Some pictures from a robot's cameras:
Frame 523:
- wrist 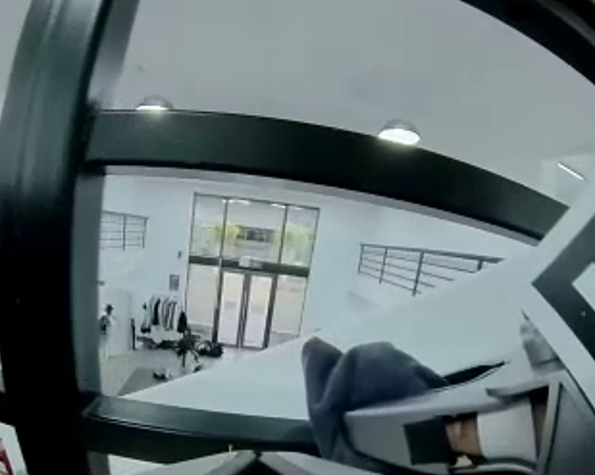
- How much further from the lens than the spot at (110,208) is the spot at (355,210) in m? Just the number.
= 2.51
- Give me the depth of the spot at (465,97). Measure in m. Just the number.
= 3.73
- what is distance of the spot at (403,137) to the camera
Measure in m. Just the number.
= 3.61
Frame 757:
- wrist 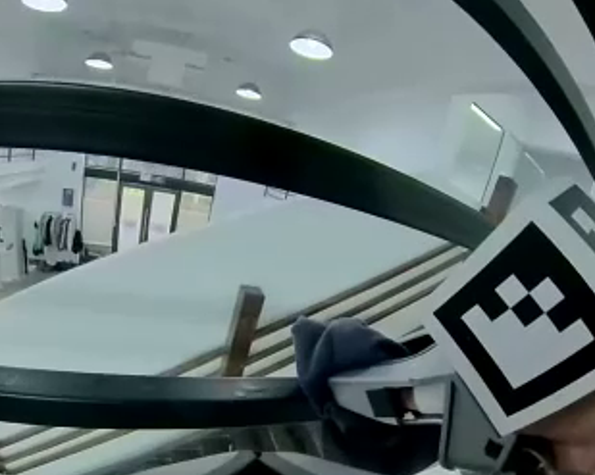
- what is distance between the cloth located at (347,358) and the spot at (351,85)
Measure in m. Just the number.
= 5.20
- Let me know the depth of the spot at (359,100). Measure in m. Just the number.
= 4.67
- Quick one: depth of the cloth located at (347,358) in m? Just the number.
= 0.20
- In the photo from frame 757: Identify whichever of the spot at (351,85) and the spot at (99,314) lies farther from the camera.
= spot at (351,85)
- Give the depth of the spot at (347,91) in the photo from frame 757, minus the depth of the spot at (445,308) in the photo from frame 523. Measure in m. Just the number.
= 3.02
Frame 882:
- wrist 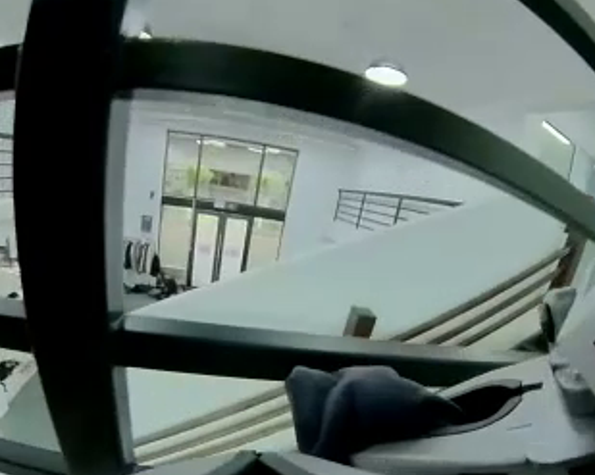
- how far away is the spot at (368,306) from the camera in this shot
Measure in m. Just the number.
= 1.88
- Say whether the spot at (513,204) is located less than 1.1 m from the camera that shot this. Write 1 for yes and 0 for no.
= 0
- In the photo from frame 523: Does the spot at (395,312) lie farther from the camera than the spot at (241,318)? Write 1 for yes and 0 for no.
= 0
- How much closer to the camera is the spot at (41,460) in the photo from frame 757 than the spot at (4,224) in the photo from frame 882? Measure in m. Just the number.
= 1.23
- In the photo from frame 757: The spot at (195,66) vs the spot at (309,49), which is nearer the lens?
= spot at (309,49)
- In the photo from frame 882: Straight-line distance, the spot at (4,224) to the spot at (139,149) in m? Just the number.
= 4.75
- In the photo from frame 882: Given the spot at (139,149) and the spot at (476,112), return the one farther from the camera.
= spot at (139,149)
